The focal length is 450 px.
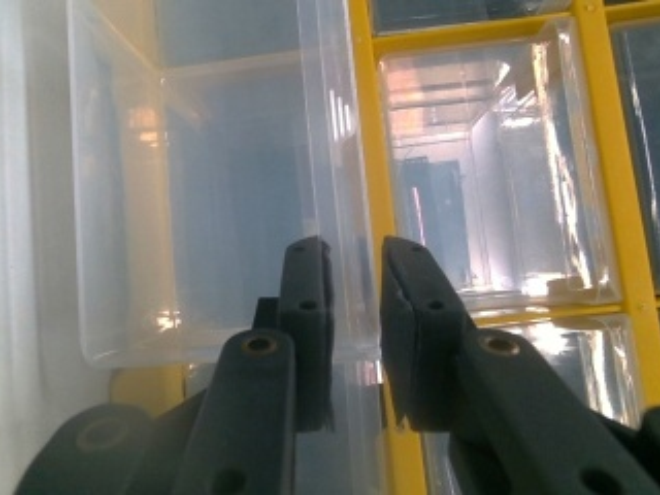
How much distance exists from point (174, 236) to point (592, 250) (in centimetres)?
17.1

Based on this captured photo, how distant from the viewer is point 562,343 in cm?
18.8

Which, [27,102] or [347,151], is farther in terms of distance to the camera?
[27,102]

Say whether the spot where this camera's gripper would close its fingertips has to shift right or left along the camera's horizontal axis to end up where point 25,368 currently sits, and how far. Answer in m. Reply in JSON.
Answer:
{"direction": "left", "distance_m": 0.081}

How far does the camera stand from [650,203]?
0.193m

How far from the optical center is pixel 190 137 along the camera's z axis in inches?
7.11

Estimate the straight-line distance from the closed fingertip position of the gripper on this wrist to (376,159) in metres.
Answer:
0.083

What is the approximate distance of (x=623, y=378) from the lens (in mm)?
180

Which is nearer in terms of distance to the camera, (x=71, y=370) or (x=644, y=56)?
(x=71, y=370)

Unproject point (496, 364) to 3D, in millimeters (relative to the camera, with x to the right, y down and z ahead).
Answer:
(24, 17, 67)

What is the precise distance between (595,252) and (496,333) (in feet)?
0.447

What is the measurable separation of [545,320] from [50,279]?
7.10 inches

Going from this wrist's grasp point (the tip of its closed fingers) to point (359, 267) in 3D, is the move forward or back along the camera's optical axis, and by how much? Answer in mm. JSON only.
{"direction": "back", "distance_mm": 24}

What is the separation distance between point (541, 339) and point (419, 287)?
13.1 centimetres

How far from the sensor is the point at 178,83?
0.177 m

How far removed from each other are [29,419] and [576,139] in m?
0.216

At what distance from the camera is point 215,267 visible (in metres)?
0.181

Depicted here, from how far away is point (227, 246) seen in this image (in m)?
0.182

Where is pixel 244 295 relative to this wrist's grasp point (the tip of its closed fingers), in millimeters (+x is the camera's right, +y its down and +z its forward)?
(-40, 13, 68)

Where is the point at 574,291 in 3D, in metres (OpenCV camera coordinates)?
(0.102, 0.019, 0.190)

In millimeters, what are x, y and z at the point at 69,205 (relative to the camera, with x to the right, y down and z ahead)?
(-89, -14, 149)

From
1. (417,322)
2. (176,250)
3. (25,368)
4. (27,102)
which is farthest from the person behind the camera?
(176,250)

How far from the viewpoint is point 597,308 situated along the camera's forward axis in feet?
0.595

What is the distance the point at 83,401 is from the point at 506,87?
0.685ft

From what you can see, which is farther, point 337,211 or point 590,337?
point 590,337

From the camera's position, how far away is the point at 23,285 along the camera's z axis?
113 millimetres

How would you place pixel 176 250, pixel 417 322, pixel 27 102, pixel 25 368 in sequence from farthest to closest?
pixel 176 250 → pixel 27 102 → pixel 25 368 → pixel 417 322
